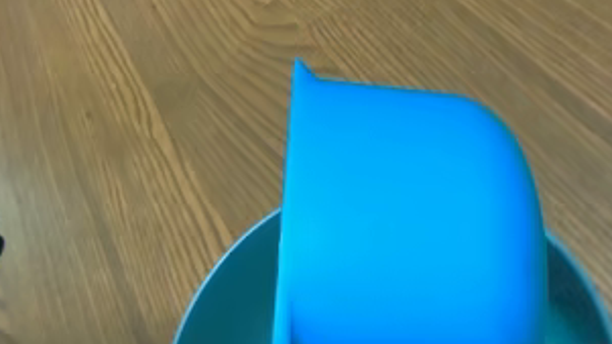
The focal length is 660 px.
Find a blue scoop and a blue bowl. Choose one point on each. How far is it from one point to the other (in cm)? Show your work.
Blue scoop: pixel (413, 251), depth ≈ 9.5 cm
Blue bowl: pixel (224, 332), depth ≈ 29.0 cm
Offset in the image plane ≈ 7.4 cm
Depth offset = 29.0 − 9.5 = 19.5 cm
Distance = √(offset in the image plane² + depth offset²) = √(7.4² + 19.5²) = 20.9 cm
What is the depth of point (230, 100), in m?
0.48
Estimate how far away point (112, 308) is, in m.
0.43
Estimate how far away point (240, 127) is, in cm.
46.1
